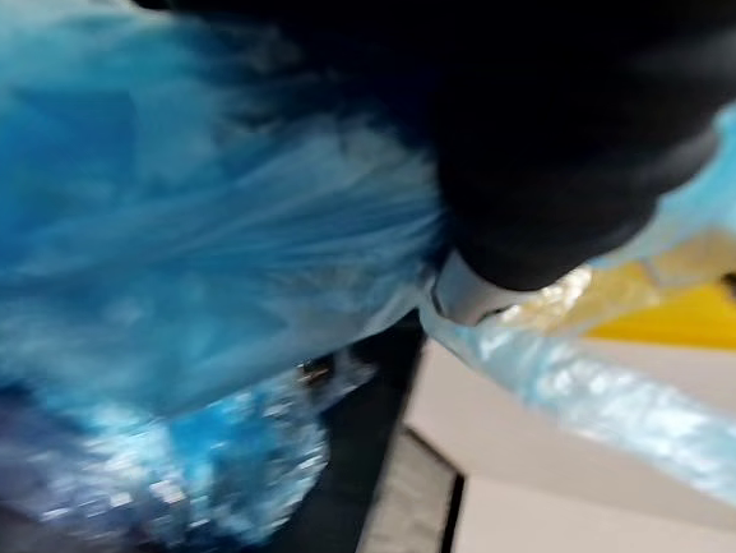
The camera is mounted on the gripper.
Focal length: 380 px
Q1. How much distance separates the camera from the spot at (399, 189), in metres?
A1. Depth: 0.079 metres.

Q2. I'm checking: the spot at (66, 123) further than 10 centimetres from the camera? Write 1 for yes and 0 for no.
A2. 0

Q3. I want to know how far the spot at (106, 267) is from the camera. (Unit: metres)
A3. It's 0.087 metres away.

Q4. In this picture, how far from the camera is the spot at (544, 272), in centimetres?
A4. Approximately 7.1 centimetres.

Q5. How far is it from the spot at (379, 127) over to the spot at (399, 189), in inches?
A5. Straight line: 0.5 inches.

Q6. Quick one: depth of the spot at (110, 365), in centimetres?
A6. Estimated at 9.9 centimetres.

